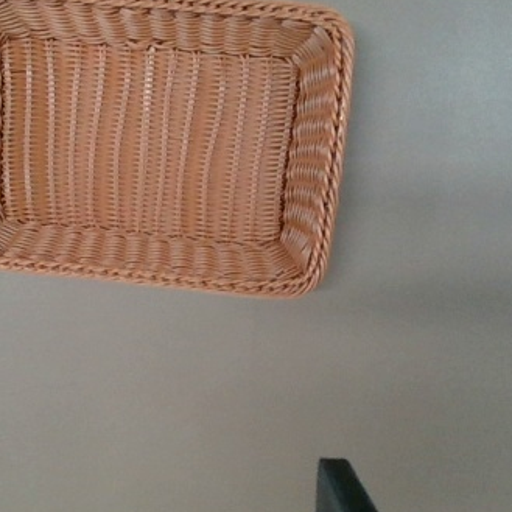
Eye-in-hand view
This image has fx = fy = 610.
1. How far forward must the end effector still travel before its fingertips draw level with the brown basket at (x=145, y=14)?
Approximately 36.3 cm.
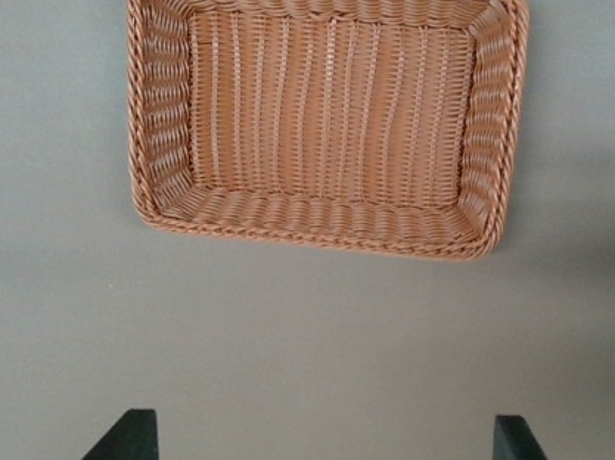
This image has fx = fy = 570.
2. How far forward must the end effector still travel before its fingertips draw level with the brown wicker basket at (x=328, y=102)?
Approximately 40.8 cm.
